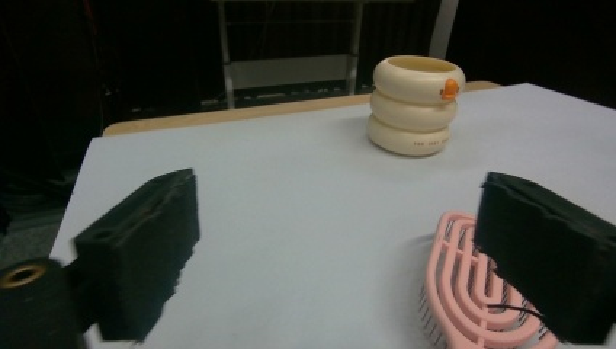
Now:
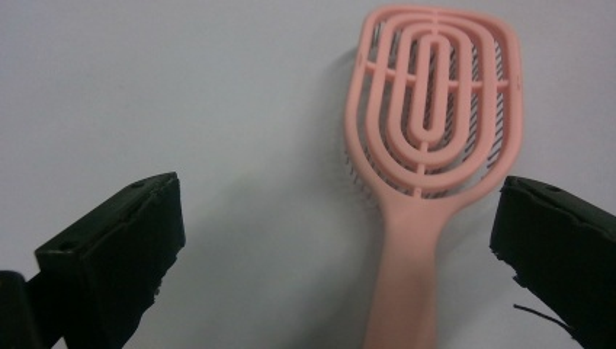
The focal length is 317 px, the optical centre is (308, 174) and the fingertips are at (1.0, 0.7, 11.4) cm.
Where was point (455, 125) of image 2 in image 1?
[509, 300]
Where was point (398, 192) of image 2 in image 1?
[465, 338]
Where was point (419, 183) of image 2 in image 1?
[482, 335]
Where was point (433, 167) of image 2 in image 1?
[493, 327]
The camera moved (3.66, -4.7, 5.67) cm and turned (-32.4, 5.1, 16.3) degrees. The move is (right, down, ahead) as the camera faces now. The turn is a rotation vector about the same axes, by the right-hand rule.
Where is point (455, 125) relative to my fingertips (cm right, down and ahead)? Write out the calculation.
Match in image 1: (509, 300)
Lens distortion: small
With the camera's turn undone = (509, 300) rotated by (32.4, -5.1, -16.3) degrees = (470, 61)
Disparity in y = 61 − 125 = -64 px
Pixels from centre = 61 − 174 = -113 px
Depth = (focal length × move down − pixels from centre × move ahead) / disparity = (317 × (-4.7) − (-113) × 5.67) / (-64) = (-1489.9 − (-640.71)) / (-64) = -849.19 / (-64) = 13.3 cm
Right of the camera = (x − centre x) × depth / focal length = (455 − 308) × 13.3 / 317 = 6.2 cm
Down from the camera = (y − centre y) × depth / focal length = (125 − 174) × 13.3 / 317 = -2.1 cm
Offset = (right, down, depth) − fingertips = (6.2, -2.1, 13.3) − (1.0, 0.7, 11.4) = (5.2, -2.8, 1.9) cm
If I closed now, would that point be between the fingertips? no
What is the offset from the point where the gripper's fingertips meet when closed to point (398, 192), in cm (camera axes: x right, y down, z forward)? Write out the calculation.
Match in image 1: (465, 338)
Lens distortion: small
With the camera's turn undone = (465, 338) rotated by (32.4, -5.1, -16.3) degrees = (432, 106)
Disparity in y = 106 − 192 = -86 px
Pixels from centre = 106 − 174 = -68 px
Depth = (focal length × move down − pixels from centre × move ahead) / disparity = (317 × (-4.7) − (-68) × 5.67) / (-86) = (-1489.9 − (-385.56)) / (-86) = -1104.34 / (-86) = 12.8 cm
Right of the camera = (x − centre x) × depth / focal length = (398 − 308) × 12.8 / 317 = 3.6 cm
Down from the camera = (y − centre y) × depth / focal length = (192 − 174) × 12.8 / 317 = 0.7 cm
Offset = (right, down, depth) − fingertips = (3.6, 0.7, 12.8) − (1.0, 0.7, 11.4) = (2.6, 0.0, 1.4) cm
If I closed now, would that point be between the fingertips? maybe
